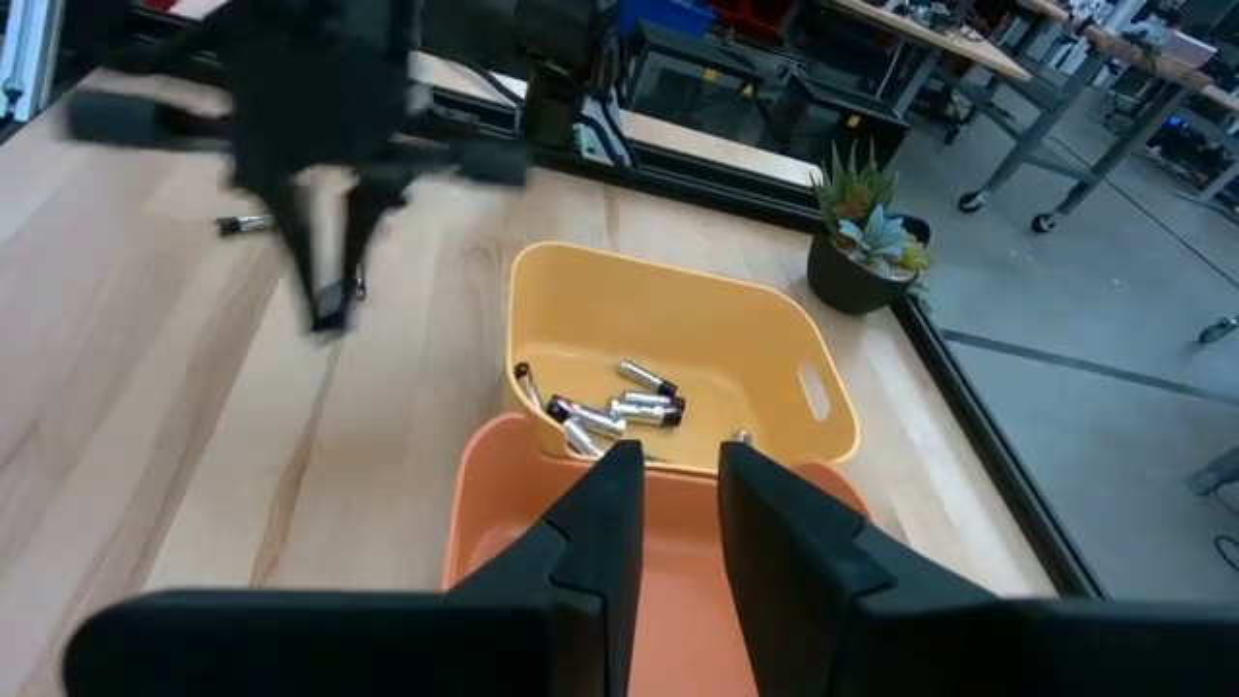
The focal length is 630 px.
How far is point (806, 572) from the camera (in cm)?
6.8
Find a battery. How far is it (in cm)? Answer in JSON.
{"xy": [655, 384], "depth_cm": 42.7}
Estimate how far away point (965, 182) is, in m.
3.583
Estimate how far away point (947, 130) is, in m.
4.188
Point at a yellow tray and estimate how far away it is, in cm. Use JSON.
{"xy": [711, 330], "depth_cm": 43.5}
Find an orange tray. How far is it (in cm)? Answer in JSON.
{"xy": [690, 659], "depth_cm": 30.4}
